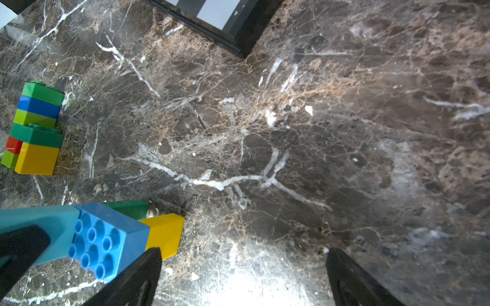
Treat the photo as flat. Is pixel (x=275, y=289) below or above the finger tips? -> Pixel (x=275, y=289) appears below the finger tips in the photo.
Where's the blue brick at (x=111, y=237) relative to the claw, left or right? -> Left!
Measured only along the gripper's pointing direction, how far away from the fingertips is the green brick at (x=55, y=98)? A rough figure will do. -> Around 21cm to go.
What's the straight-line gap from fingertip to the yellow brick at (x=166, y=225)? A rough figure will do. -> 8cm, roughly.
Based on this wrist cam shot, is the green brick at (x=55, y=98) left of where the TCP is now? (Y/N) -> Y.
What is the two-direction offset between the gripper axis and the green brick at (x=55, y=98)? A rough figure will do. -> The gripper should go 29cm left and 5cm up.
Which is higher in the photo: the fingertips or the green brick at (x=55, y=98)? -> In the photo, the green brick at (x=55, y=98) appears higher than the fingertips.
